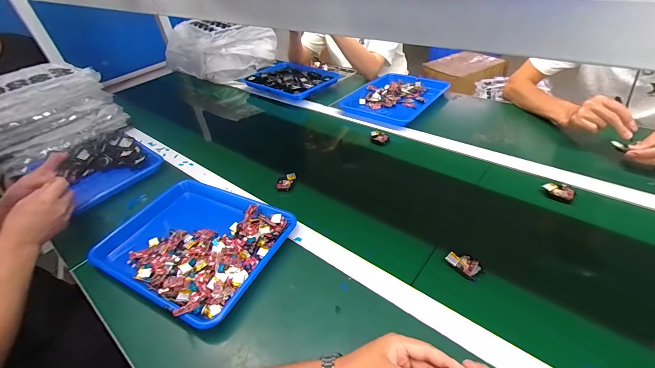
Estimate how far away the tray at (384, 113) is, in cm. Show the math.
Edge pixels: (337, 105), (449, 84)
True span ≈ 37.3 cm
Apparent span = √((449 - 337)² + (105 - 84)²) = 114 px
Focal length ≈ 310 px
Distance from the camera = focal length × true span / apparent span = 310 × 37.3 / 114 = 101.4 cm
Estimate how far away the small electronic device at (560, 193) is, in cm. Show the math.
Edge pixels: (541, 187), (575, 196)
True span ≈ 7.1 cm
Apparent span = √((575 - 541)² + (196 - 187)²) = 35 px
Distance from the camera = focal length × true span / apparent span = 310 × 7.1 / 35 = 62.9 cm
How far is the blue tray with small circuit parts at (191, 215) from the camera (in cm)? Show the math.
Edge pixels: (87, 259), (295, 219)
True span ≈ 42.2 cm
Apparent span = √((295 - 87)² + (259 - 219)²) = 212 px
Distance from the camera = focal length × true span / apparent span = 310 × 42.2 / 212 = 61.7 cm
